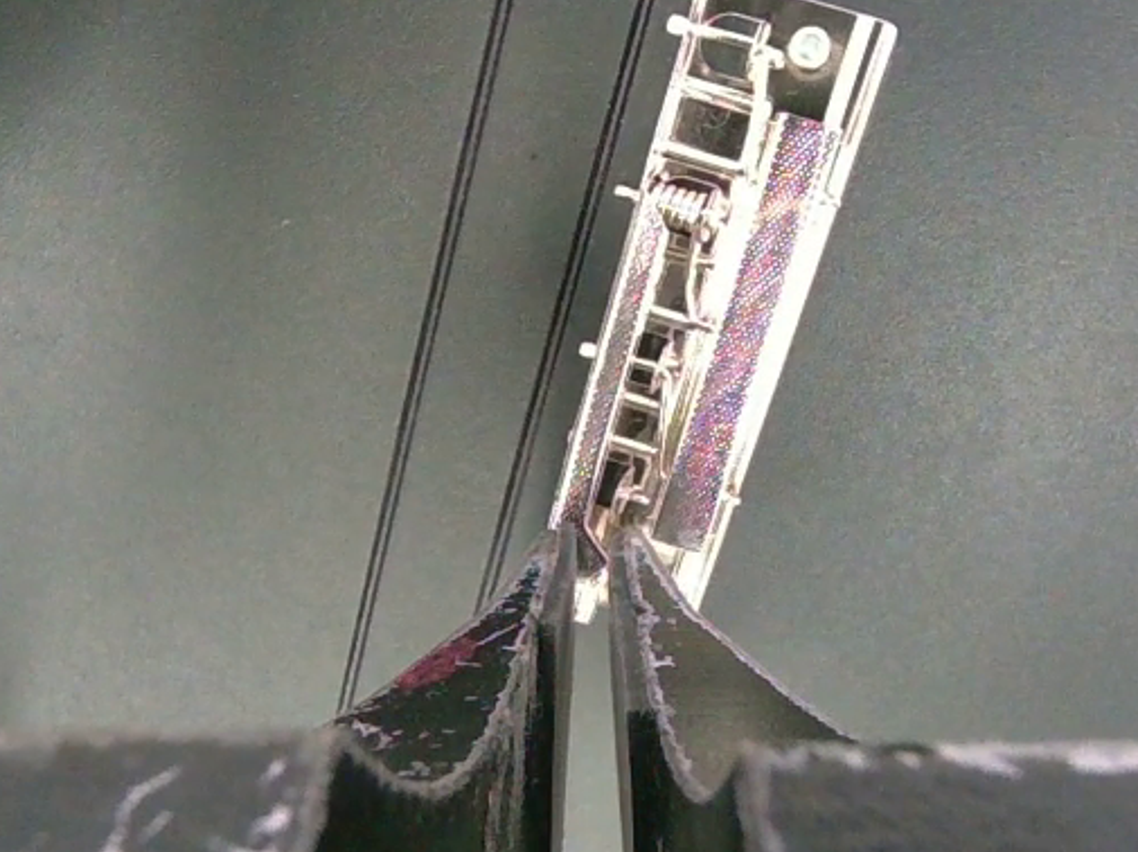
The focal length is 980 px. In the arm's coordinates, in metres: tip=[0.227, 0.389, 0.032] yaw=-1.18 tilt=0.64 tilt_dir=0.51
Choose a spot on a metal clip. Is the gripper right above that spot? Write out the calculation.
Metal clip: at (785, 55)
Where the gripper would land: (599, 511)
Offset right in the image: about 0.027 m
Offset up in the image: about 0.072 m
Image right, in the arm's axes = (cos(yaw), sin(yaw)) = (cos(-1.18), sin(-1.18)) = (0.381, -0.925)
Image up, in the arm's axes = (-sin(yaw), cos(yaw)) = (0.925, 0.381)
Move = offset right * image right + offset up * image up = 0.027 * (0.381, -0.925) + 0.072 * (0.925, 0.381) = (0.077, 0.002) m
Target = tip + move = (0.227, 0.389) + (0.077, 0.002) = (0.304, 0.391) m
Length of the move = sqrt(0.077^2 + 0.002^2) = 0.077 m
Lined up (within 0.02 m)? 0.077 >= 0.02, so no
